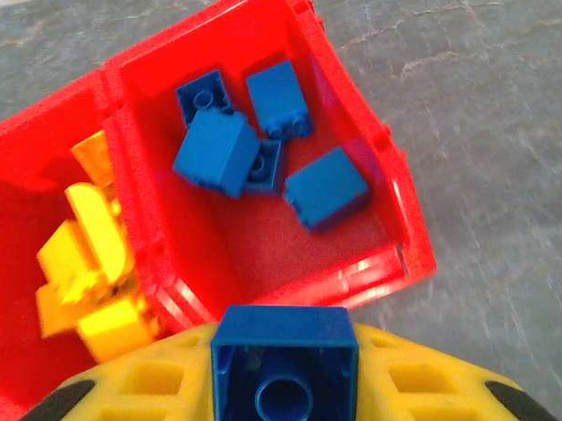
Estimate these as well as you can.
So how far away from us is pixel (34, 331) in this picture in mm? Maybe 217 mm.
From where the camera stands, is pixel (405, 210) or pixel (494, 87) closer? Going with pixel (405, 210).
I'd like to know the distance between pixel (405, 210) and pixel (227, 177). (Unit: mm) It's about 96 mm.
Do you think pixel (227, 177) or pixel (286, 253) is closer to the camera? Pixel (227, 177) is nearer the lens.
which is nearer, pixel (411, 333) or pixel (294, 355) Pixel (294, 355) is closest.
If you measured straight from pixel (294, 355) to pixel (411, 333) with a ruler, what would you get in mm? Roughly 135 mm in a straight line.
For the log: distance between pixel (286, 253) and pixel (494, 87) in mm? It's about 172 mm.
